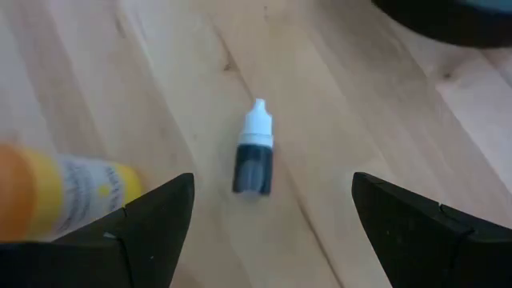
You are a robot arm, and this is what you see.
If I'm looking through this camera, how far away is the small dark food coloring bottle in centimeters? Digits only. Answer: 12.2
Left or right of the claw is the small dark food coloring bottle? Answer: left
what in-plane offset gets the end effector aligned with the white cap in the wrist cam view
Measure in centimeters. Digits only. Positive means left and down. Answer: [+0.9, -1.6]
